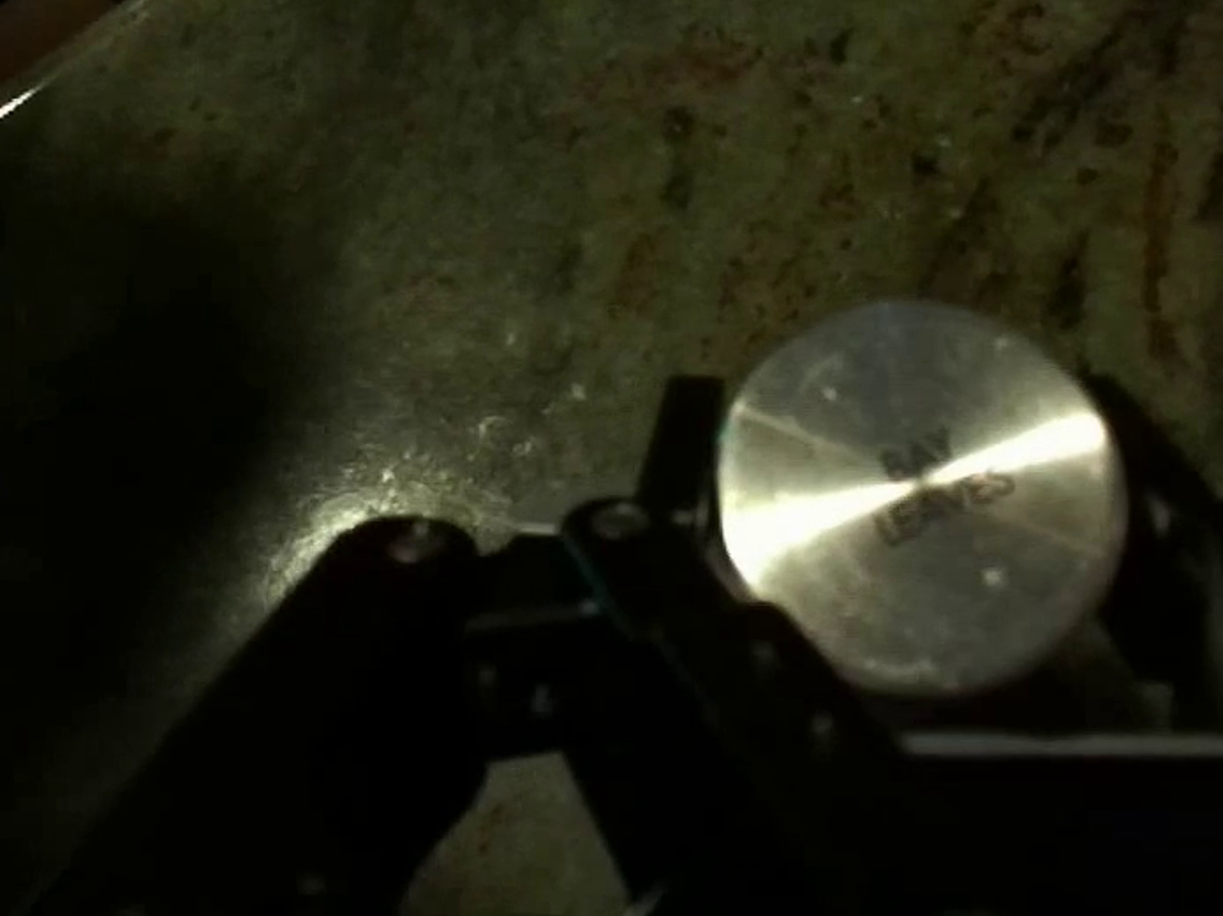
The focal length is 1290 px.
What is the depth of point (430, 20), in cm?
33.8
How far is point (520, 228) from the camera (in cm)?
32.0
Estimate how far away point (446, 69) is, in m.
0.334
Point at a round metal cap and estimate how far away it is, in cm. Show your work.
Pixel: (920, 460)
Endpoints: (771, 356), (1072, 630)
Size in the image = √((1072 - 771)² + (630 - 356)²) = 407 px
Real size ≈ 4.4 cm
Depth = focal length · real size / size in the image = 1290 · 4.4 / 407 = 13.9 cm
